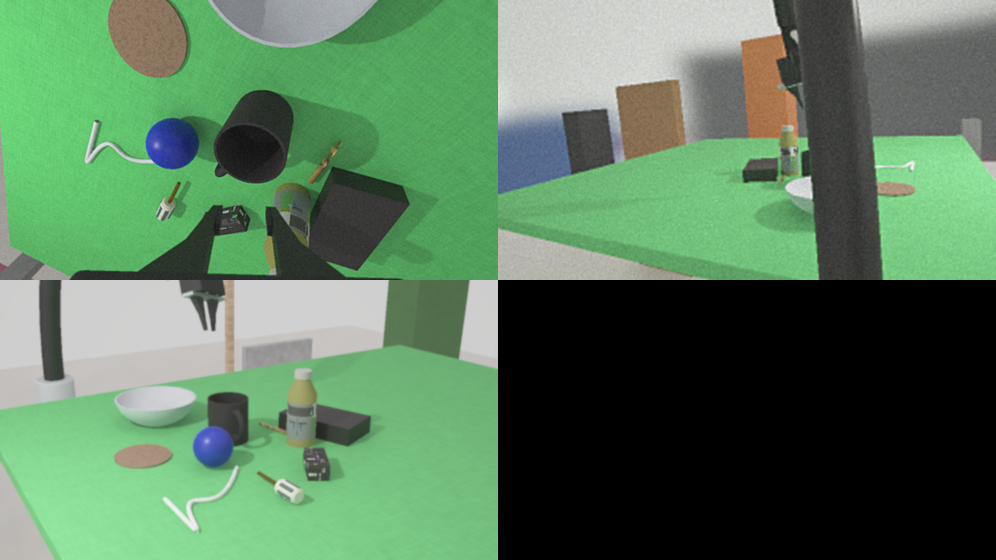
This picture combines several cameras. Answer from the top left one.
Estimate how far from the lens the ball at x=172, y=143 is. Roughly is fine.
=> 30 centimetres
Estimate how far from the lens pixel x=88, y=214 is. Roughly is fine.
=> 54 centimetres
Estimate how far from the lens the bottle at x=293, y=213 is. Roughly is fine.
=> 32 centimetres
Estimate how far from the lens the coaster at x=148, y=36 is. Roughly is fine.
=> 29 centimetres
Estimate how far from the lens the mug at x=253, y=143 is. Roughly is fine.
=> 33 centimetres
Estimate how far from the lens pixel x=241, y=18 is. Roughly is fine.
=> 23 centimetres
